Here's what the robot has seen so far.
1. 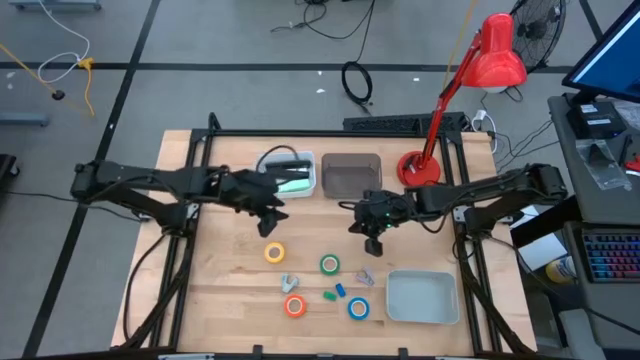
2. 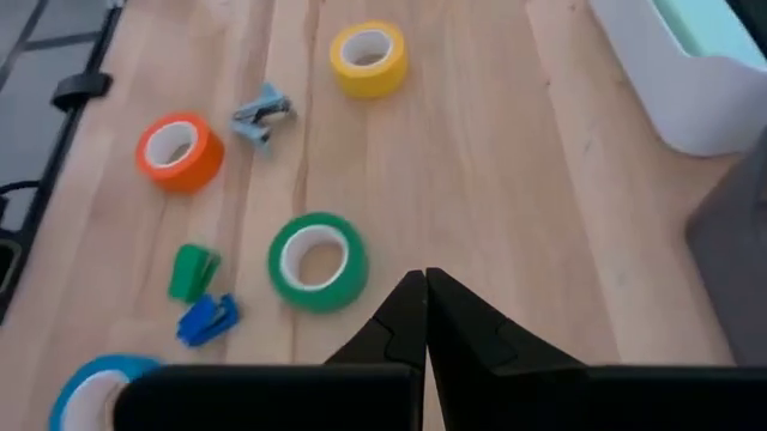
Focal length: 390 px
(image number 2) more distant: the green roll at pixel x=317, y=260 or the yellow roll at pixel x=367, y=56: The yellow roll
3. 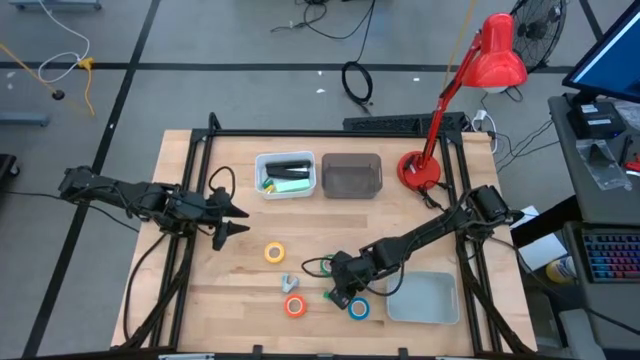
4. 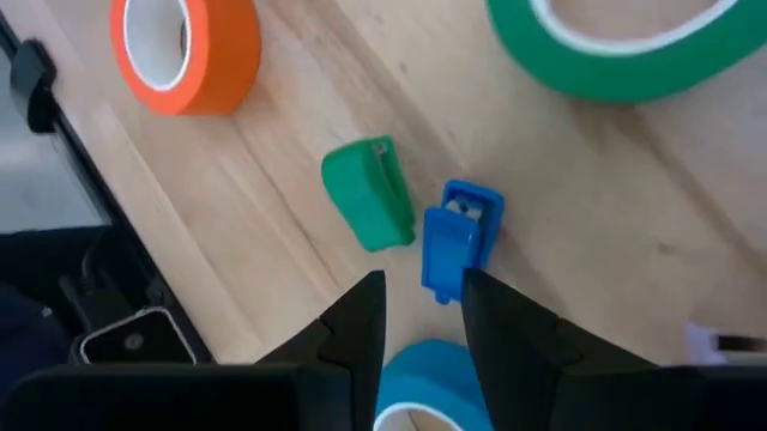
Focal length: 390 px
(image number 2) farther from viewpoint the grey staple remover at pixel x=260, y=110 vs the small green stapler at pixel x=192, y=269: The grey staple remover
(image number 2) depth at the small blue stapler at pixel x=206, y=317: 0.240m
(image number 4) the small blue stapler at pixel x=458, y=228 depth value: 0.111m
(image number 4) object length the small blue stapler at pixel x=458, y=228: 0.041m
